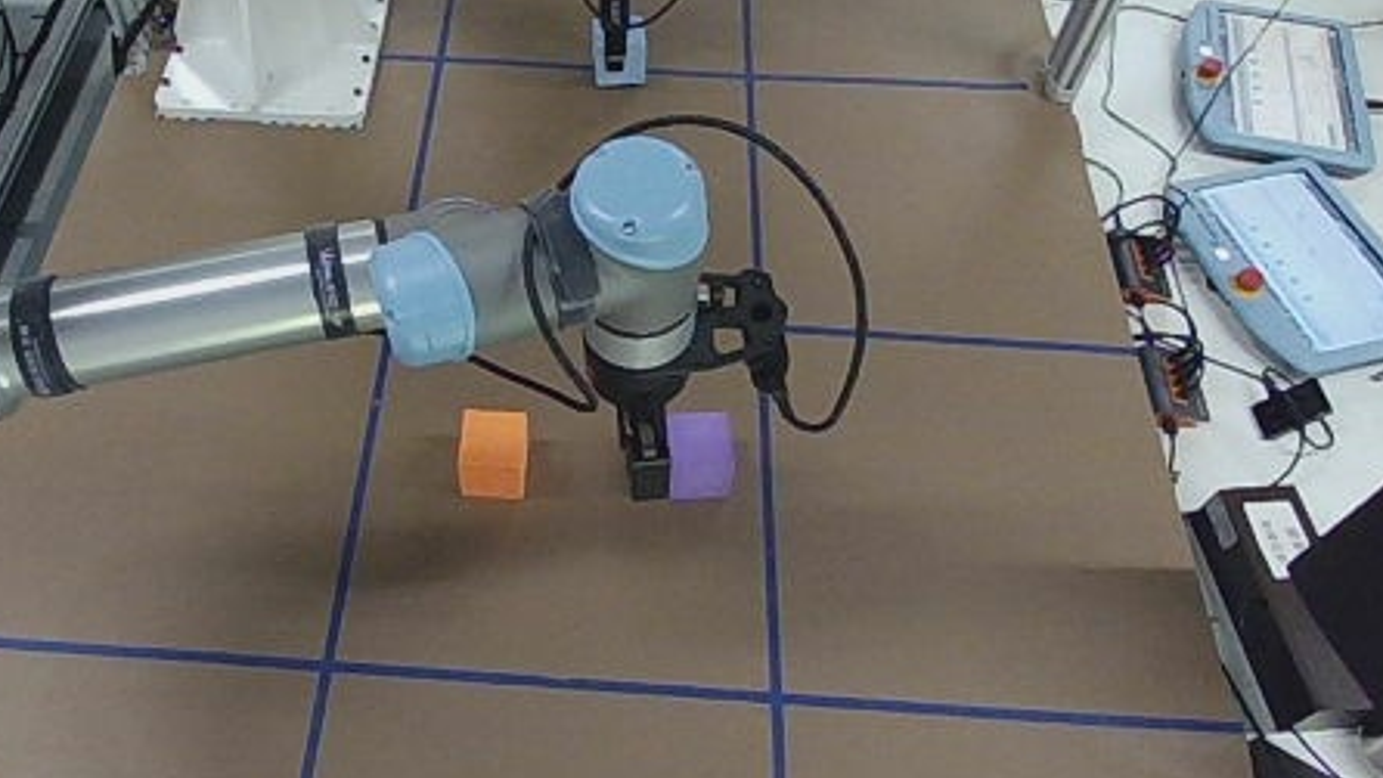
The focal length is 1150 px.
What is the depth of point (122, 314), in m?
0.730
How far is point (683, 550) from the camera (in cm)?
108.3
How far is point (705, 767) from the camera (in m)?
0.967
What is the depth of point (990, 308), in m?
1.249
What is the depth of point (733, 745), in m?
0.979
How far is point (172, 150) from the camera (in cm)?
137.6
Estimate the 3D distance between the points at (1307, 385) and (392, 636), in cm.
102.5
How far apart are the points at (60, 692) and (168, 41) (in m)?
0.833
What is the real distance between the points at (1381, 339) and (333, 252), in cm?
122.9
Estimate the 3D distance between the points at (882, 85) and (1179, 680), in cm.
77.6
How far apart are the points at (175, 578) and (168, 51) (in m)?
0.724
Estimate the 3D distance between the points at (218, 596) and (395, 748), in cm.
22.0
